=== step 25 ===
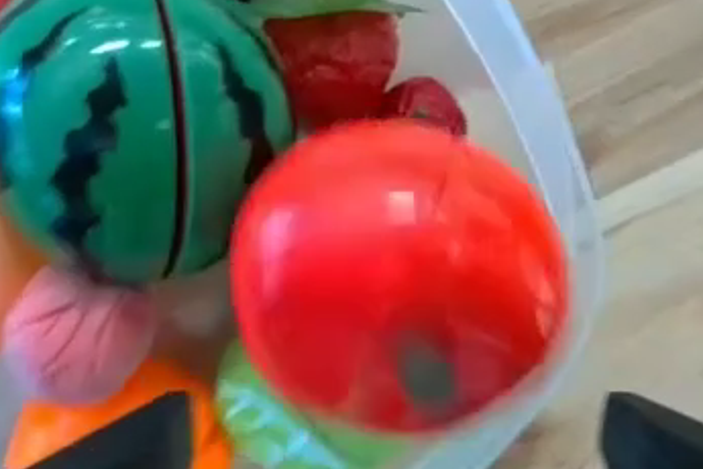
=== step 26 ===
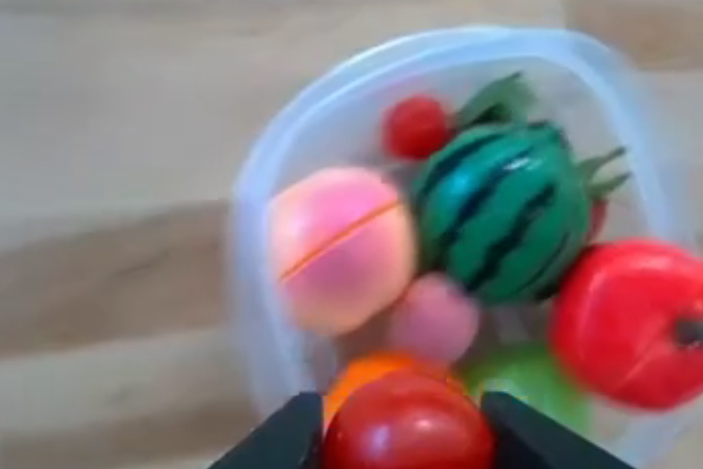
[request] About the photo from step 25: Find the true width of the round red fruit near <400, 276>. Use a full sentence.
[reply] The breadth of the round red fruit near <400, 276> is about 5.3 centimetres.
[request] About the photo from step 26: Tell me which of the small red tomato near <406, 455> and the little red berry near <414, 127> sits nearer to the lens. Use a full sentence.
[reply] When the small red tomato near <406, 455> and the little red berry near <414, 127> are compared by distance to the camera, the closer is the small red tomato.
